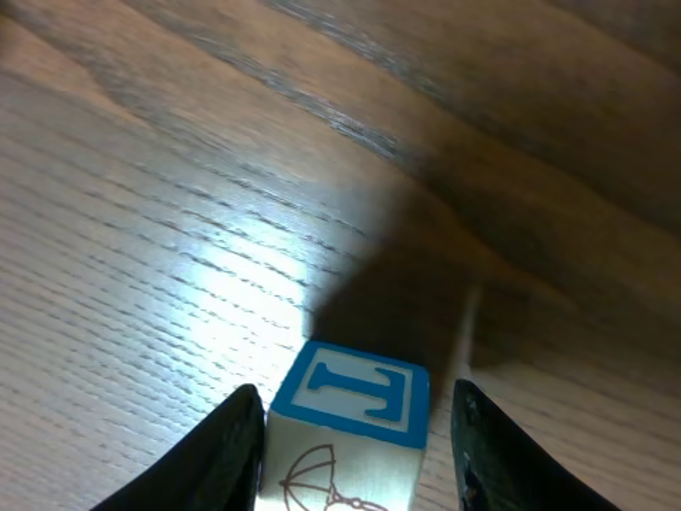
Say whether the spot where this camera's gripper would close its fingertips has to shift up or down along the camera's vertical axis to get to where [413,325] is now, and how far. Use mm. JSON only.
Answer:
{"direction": "up", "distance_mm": 18}

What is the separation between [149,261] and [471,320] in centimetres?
7.9

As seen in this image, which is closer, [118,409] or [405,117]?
[405,117]

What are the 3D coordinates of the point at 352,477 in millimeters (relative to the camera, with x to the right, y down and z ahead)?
(2, 40, 82)

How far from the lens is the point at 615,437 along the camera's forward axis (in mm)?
104

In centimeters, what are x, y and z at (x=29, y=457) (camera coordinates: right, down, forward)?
(-9.6, 6.2, 14.2)

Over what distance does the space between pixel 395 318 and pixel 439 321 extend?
0.010 meters

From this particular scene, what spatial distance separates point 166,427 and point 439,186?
0.322ft

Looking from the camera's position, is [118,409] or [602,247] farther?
[118,409]

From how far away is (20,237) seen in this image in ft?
0.393

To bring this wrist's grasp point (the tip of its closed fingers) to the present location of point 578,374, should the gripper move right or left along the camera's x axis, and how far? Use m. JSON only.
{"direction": "right", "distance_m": 0.052}

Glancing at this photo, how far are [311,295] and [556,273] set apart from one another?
0.054 metres

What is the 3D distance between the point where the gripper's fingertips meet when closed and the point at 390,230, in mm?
42

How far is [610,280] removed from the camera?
95mm

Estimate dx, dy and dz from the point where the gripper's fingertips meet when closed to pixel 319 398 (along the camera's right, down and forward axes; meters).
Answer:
(-0.005, -0.007, -0.006)

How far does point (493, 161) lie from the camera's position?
0.305ft

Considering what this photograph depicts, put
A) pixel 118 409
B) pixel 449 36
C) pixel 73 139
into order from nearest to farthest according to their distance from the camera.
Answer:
pixel 449 36, pixel 73 139, pixel 118 409

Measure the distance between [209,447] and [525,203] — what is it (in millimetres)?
74

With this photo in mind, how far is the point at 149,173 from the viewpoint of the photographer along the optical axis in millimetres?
108

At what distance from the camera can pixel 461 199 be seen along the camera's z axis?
0.096 metres

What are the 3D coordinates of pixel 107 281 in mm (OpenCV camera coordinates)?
(-60, 7, 118)

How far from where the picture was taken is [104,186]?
111mm

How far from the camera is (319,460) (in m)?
0.082

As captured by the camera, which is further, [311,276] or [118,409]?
[118,409]

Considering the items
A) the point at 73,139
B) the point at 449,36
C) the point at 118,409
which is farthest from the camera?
the point at 118,409

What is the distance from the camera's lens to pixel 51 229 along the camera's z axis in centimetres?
11.7
